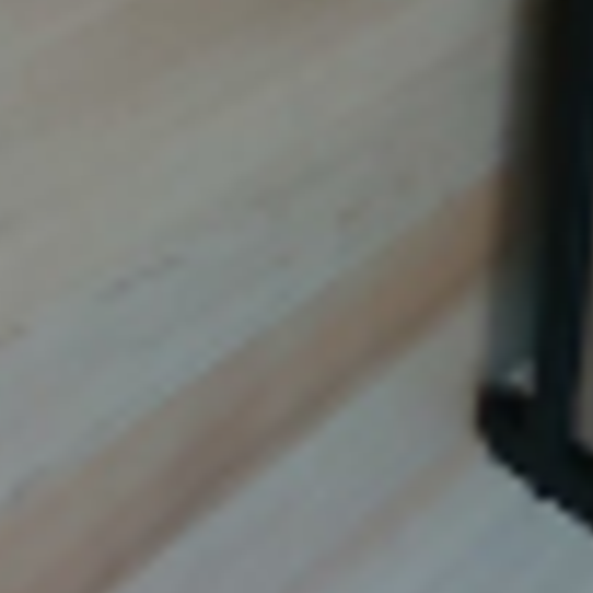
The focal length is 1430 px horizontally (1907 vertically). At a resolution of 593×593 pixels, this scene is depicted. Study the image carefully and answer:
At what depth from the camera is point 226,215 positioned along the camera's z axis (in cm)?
37.1

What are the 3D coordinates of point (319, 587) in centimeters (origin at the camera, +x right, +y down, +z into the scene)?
(0.7, 6.8, 44.7)

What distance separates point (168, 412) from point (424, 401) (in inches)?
4.74

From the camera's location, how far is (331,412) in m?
0.429

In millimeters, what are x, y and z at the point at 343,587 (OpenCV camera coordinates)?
(15, 70, 458)

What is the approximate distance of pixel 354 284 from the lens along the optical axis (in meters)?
0.421

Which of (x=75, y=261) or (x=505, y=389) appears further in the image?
(x=505, y=389)

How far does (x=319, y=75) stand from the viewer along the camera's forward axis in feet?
1.263

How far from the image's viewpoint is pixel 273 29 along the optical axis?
0.366 m

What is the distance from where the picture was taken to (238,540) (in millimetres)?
409

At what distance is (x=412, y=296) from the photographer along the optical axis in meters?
0.447

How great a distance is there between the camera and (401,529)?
47.7 cm

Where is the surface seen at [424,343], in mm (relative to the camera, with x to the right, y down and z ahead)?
(41, 11, 459)

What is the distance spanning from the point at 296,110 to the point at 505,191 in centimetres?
11.3

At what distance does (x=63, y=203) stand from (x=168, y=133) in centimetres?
3.2

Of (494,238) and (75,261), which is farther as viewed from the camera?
(494,238)

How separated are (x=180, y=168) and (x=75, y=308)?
3.8 centimetres

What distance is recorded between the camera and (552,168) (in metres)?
0.449

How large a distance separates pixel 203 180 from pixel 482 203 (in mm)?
131

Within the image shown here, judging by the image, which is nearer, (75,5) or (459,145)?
(75,5)

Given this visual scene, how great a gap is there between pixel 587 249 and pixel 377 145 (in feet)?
0.258
